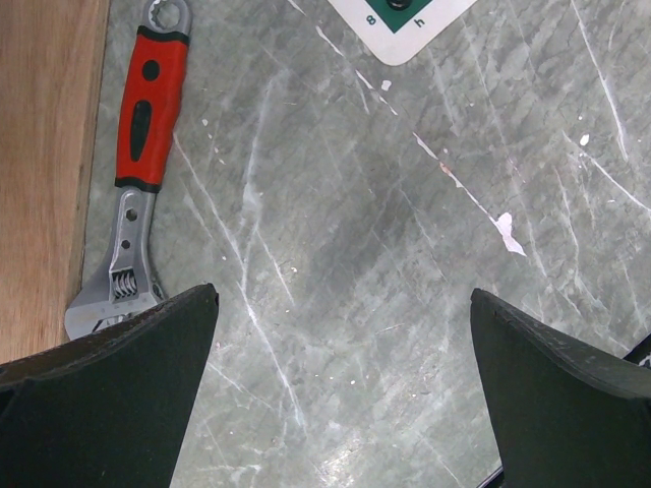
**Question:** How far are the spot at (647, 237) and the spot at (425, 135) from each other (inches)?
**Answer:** Roughly 6.7 inches in a straight line.

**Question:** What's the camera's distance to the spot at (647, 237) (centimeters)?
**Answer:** The depth is 28.8 centimeters.

